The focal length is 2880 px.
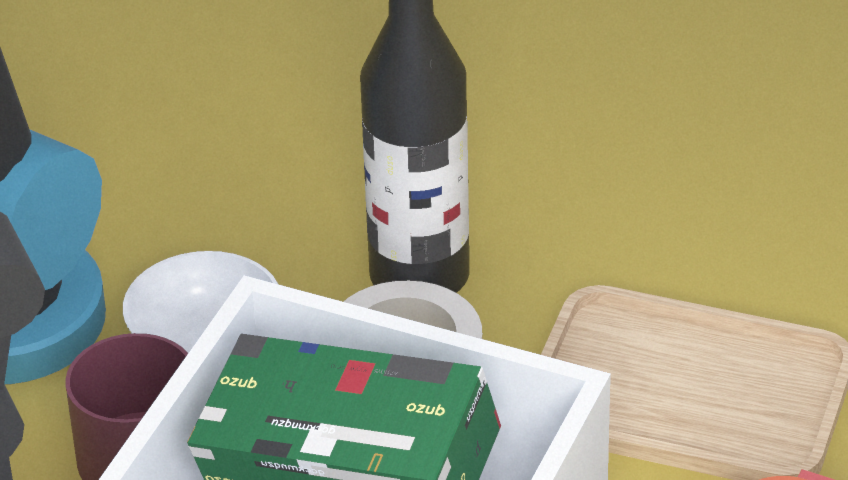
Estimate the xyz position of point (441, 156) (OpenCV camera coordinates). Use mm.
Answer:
(13, -60, 2066)

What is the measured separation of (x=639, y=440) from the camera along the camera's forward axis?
2016 mm

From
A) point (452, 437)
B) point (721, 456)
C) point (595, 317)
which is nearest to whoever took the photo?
point (452, 437)

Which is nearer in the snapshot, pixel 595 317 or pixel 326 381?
pixel 326 381

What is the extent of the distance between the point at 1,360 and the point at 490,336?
455 mm

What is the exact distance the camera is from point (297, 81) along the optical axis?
2.364 meters

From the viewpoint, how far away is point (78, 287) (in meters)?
2.122

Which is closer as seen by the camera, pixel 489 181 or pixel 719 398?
pixel 719 398

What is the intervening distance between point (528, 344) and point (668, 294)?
0.118 meters

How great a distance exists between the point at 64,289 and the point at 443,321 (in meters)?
0.280

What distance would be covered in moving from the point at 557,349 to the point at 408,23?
270mm

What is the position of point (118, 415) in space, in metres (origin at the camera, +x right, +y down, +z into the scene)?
(-0.218, 0.125, 2.061)

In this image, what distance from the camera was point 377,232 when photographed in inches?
83.64

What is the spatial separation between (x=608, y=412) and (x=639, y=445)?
0.159 metres

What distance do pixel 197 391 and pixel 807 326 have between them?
0.490 meters

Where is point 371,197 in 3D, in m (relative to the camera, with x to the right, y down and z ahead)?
(-0.038, -0.031, 2.109)

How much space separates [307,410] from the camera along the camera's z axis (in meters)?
1.795

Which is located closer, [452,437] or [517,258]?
[452,437]

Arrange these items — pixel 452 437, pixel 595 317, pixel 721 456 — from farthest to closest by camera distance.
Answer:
1. pixel 595 317
2. pixel 721 456
3. pixel 452 437

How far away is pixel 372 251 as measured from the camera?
214.6 centimetres

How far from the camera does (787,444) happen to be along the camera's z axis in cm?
202.6

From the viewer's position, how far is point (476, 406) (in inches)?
70.24

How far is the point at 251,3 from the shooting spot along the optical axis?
2.449 m
